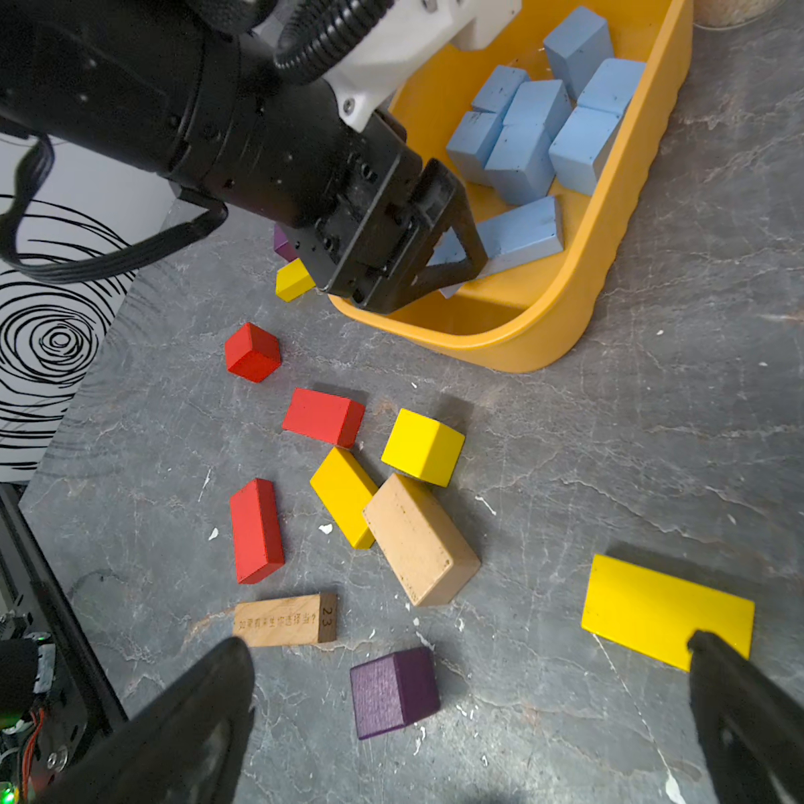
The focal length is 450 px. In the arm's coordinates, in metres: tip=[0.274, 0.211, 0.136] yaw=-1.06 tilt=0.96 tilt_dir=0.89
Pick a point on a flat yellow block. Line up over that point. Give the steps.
Flat yellow block: at (654, 605)
Spot straight below the gripper: (597, 630)
Offset right in the image ≈ 0.023 m
Offset up in the image ≈ 0.009 m
Image right, in the arm's axes = (cos(yaw), sin(yaw)) = (cos(-1.06), sin(-1.06)) = (0.489, -0.872)
Image up, in the arm's axes = (-sin(yaw), cos(yaw)) = (0.872, 0.489)
Move = offset right · image right + offset up · image up = 0.023 · (0.489, -0.872) + 0.009 · (0.872, 0.489) = (0.019, -0.016) m
Target = tip + move = (0.274, 0.211) + (0.019, -0.016) = (0.293, 0.195) m
Length of the move = √(0.019² + (-0.016)²) = 0.025 m
Lined up already (within 0.02 m)? 0.025 ≥ 0.02, so no
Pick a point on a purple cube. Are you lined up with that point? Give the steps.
Purple cube: at (392, 692)
Spot straight below the gripper: (597, 630)
Offset right in the image ≈ -0.093 m
Offset up in the image ≈ -0.026 m
Image right, in the arm's axes = (cos(yaw), sin(yaw)) = (cos(-1.06), sin(-1.06)) = (0.489, -0.872)
Image up, in the arm's axes = (-sin(yaw), cos(yaw)) = (0.872, 0.489)
Move = offset right · image right + offset up · image up = -0.093 · (0.489, -0.872) + (-0.026) · (0.872, 0.489) = (-0.068, 0.068) m
Target = tip + move = (0.274, 0.211) + (-0.068, 0.068) = (0.206, 0.279) m
Length of the move = √((-0.068)² + 0.068²) = 0.096 m
Lined up (within 0.02 m)? 0.096 ≥ 0.02, so no
